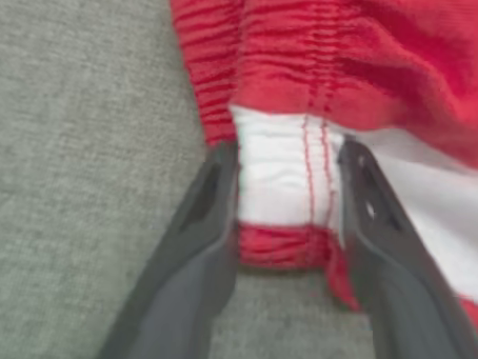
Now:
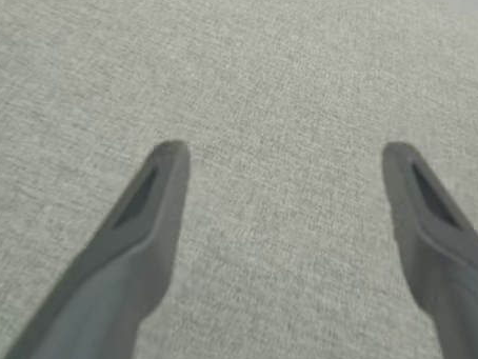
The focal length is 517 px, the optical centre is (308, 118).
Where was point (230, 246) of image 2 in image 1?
[24, 168]
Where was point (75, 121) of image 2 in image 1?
out of view
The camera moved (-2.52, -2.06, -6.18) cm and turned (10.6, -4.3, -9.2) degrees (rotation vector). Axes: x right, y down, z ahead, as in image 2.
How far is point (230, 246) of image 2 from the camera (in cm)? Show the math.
Same point in image 1: (24, 168)
Lens distortion: small
Without the rotation = (24, 168) rotated by (-10.6, 4.3, 9.2) degrees = (54, 220)
Parallax in x = 54 - 230 = -176 px
Pixels from centre = 54 - 308 = -254 px
Depth = (focal length · move right - pixels from centre · move ahead) / parallax = (517 · (-2.52) - (-254) · (-6.18)) / (-176) = (-1302.84 - 1569.72) / (-176) = -2872.56 / (-176) = 16.3 cm
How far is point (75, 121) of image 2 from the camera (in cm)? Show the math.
Same point in image 1: out of view, so can't triangulate
Estimated depth ≈ 17.4 cm
